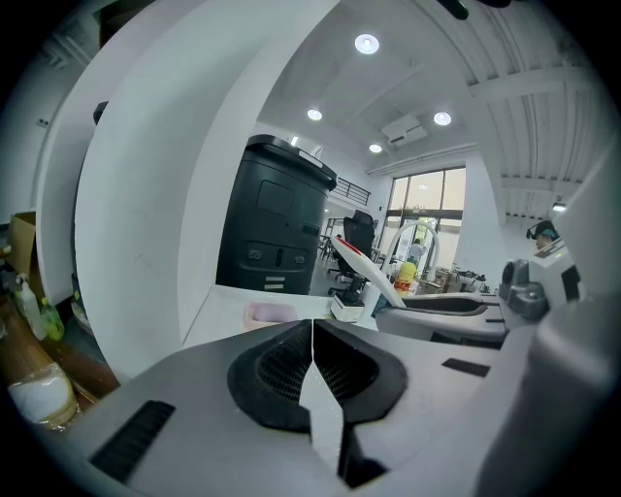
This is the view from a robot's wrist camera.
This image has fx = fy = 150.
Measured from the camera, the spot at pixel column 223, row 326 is twenty-three centimetres away.
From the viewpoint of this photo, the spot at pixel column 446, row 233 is three hundred seventy-seven centimetres away.
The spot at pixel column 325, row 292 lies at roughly two hundred eighteen centimetres from the camera.
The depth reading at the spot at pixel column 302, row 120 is four hundred twenty-five centimetres.
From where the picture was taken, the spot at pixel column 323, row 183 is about seventy-three centimetres away.
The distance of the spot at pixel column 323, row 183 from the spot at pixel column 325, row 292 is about one hundred seventy-eight centimetres.
